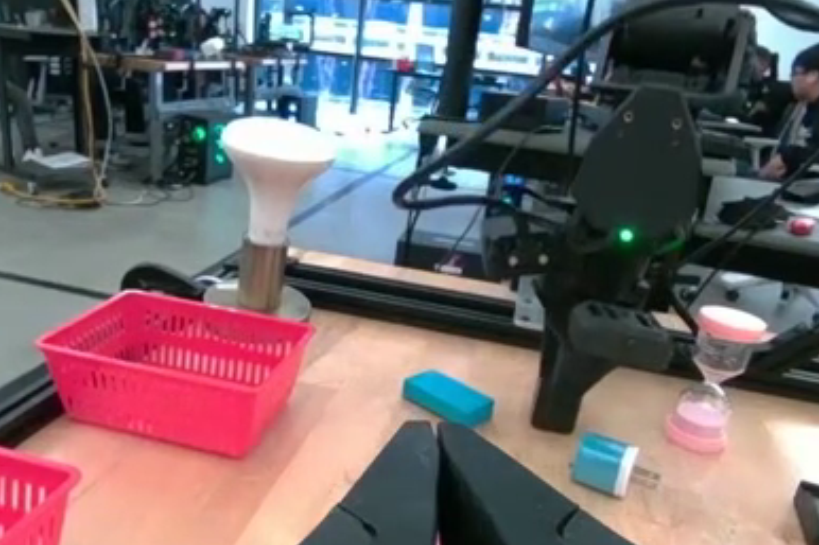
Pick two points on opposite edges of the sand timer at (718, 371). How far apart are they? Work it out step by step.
True span ≈ 10.4 cm
Endpoints: (695, 451), (736, 310)
Span in the image = √((736 - 695)² + (451 - 310)²) = 147 px
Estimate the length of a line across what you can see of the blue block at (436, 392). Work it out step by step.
True span ≈ 6.8 cm
Endpoints: (407, 378), (489, 418)
Span in the image = √((489 - 407)² + (418 - 378)²) = 91 px
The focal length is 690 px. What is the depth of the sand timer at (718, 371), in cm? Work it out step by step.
Distance from the camera = focal length × true span / span in the image = 690 × 10.4 / 147 = 48.8 cm
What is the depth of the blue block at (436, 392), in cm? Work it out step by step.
Distance from the camera = focal length × true span / span in the image = 690 × 6.8 / 91 = 51.6 cm
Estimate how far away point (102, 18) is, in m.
3.653
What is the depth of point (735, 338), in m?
0.461
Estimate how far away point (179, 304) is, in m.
0.504
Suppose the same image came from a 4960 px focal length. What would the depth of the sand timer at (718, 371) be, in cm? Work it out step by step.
Distance from the camera = focal length × true span / span in the image = 4960 × 10.4 / 147 = 350.9 cm
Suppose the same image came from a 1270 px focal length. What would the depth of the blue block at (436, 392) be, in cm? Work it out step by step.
Distance from the camera = focal length × true span / span in the image = 1270 × 6.8 / 91 = 94.9 cm
